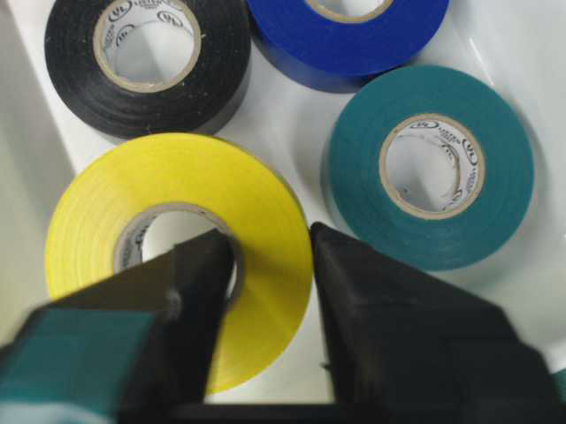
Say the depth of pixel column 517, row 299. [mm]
Around 209 mm.

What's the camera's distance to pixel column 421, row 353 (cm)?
Close to 7.9 cm.

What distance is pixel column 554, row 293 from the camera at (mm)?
209 mm.

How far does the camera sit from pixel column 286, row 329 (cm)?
Roughly 14.3 cm.

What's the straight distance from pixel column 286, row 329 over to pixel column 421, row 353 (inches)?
Roughly 2.6 in.

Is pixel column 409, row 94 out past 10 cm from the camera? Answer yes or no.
Yes.

